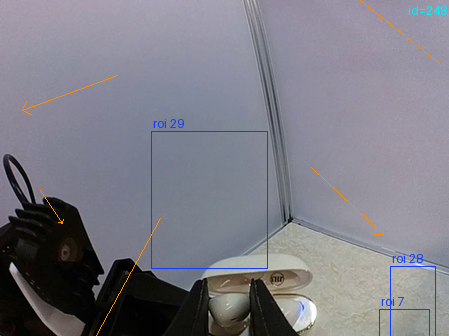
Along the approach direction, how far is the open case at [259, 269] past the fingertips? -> Roughly 1.2 cm.
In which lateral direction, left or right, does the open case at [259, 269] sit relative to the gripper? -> Right.
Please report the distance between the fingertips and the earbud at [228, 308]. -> Roughly 0.8 cm.
